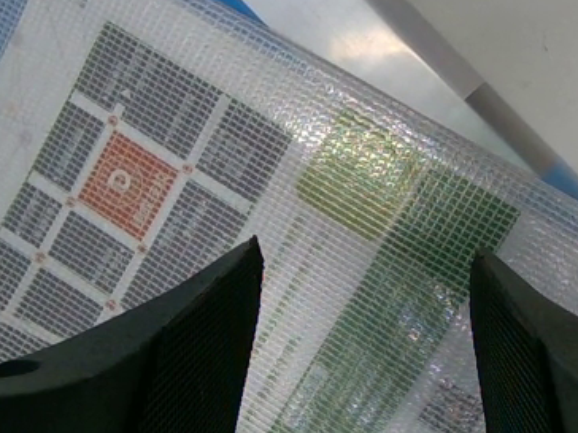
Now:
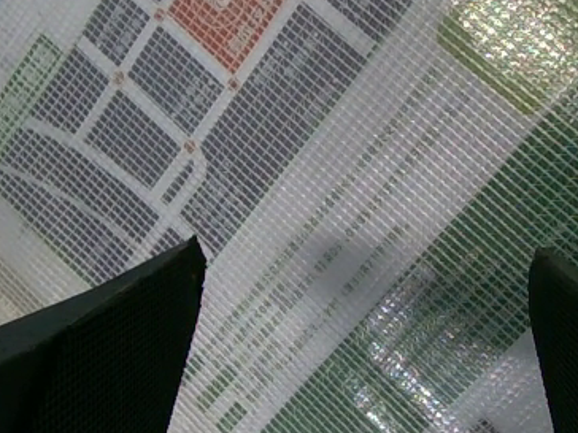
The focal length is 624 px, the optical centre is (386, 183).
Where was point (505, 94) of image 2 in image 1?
[354, 228]
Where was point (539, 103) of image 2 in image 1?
[378, 232]
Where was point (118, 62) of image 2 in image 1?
[37, 245]
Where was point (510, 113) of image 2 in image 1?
[360, 241]
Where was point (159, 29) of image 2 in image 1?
[72, 213]
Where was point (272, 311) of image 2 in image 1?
hidden
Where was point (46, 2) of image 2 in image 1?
out of view
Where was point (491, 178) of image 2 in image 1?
[355, 291]
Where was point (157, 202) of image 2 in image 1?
hidden
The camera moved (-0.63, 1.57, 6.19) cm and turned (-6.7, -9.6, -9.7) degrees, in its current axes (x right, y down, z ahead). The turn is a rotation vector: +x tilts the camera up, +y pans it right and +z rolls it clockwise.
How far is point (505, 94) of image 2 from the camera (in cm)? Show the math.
In image 1: (354, 228)
Lens distortion: small
Without the rotation = (354, 228) rotated by (6.7, 9.6, 9.7) degrees = (458, 158)
Parallax in y = 158 - 94 = 64 px
Pixels from centre = 158 - 183 = -25 px
Depth = (focal length * move down - pixels from centre * move ahead) / parallax = (624 * 1.57 - (-25) * 6.19) / 64 = (979.68 - (-154.75)) / 64 = 1134.43 / 64 = 17.7 cm
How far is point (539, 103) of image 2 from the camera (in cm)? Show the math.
In image 1: (378, 232)
Lens distortion: small
Without the rotation = (378, 232) rotated by (6.7, 9.6, 9.7) degrees = (481, 166)
Parallax in y = 166 - 103 = 63 px
Pixels from centre = 166 - 183 = -17 px
Depth = (focal length * move down - pixels from centre * move ahead) / parallax = (624 * 1.57 - (-17) * 6.19) / 63 = (979.68 - (-105.23)) / 63 = 1084.91 / 63 = 17.2 cm
